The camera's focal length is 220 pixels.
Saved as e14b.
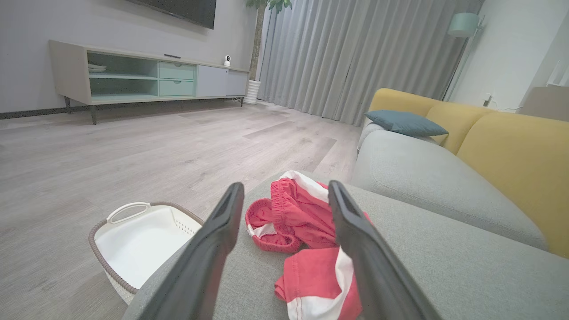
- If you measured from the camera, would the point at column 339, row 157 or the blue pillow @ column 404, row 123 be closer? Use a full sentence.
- Between the point at column 339, row 157 and the blue pillow @ column 404, row 123, the one closer to the camera is the blue pillow @ column 404, row 123.
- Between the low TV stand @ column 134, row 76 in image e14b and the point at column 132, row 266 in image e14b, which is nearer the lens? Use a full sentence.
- When the point at column 132, row 266 in image e14b and the low TV stand @ column 134, row 76 in image e14b are compared by distance to the camera, the closer is the point at column 132, row 266 in image e14b.
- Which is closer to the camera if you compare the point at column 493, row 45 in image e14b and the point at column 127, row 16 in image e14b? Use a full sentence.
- Of the point at column 493, row 45 in image e14b and the point at column 127, row 16 in image e14b, the camera is closer to the point at column 127, row 16 in image e14b.
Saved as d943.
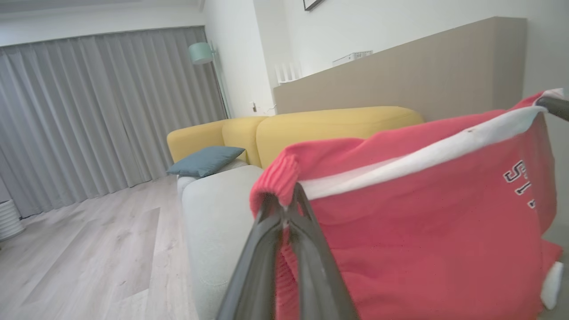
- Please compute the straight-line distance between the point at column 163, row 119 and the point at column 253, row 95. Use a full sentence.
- A string stretched from the point at column 163, row 119 to the point at column 253, row 95 would measure 1.74 m.
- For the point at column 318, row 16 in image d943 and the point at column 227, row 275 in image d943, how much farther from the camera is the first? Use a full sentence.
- The extra depth of the point at column 318, row 16 in image d943 over the point at column 227, row 275 in image d943 is 0.90 m.
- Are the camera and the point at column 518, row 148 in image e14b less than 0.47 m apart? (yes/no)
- no
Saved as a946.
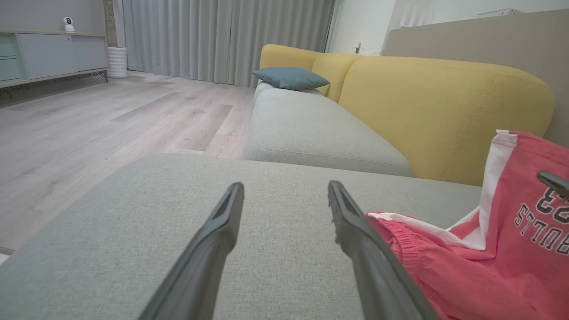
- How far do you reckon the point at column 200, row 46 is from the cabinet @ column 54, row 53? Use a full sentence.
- The straight-line distance between the point at column 200, row 46 and the cabinet @ column 54, row 53 is 1.88 m.
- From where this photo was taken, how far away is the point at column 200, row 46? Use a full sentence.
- The range from the camera to the point at column 200, row 46 is 3.20 m.
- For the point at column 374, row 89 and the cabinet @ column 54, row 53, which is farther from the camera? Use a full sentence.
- Comparing the point at column 374, row 89 with the cabinet @ column 54, row 53, the object at greater depth is the cabinet @ column 54, row 53.
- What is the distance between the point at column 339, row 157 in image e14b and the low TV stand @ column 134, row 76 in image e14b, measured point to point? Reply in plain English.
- Straight-line distance, the point at column 339, row 157 in image e14b to the low TV stand @ column 134, row 76 in image e14b: 1.78 m.
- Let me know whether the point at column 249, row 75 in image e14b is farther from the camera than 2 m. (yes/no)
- yes
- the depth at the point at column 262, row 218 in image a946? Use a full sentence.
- The point at column 262, row 218 in image a946 has a depth from the camera of 0.31 m.
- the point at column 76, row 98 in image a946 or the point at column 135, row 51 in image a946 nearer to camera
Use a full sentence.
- When the point at column 76, row 98 in image a946 and the point at column 135, row 51 in image a946 are compared by distance to the camera, the closer is the point at column 76, row 98 in image a946.
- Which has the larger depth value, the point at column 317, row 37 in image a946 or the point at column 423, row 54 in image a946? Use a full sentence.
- Of the point at column 317, row 37 in image a946 and the point at column 423, row 54 in image a946, the one farther from the camera is the point at column 317, row 37 in image a946.
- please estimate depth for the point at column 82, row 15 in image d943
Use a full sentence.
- Looking through the camera, the point at column 82, row 15 in image d943 is about 2.55 m away.
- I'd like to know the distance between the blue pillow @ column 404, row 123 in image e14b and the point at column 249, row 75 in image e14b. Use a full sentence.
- Measured in 3D, the distance from the blue pillow @ column 404, row 123 in image e14b to the point at column 249, row 75 in image e14b is 2.45 m.
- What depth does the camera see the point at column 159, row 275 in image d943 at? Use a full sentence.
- The camera is separated from the point at column 159, row 275 in image d943 by 1.16 m.
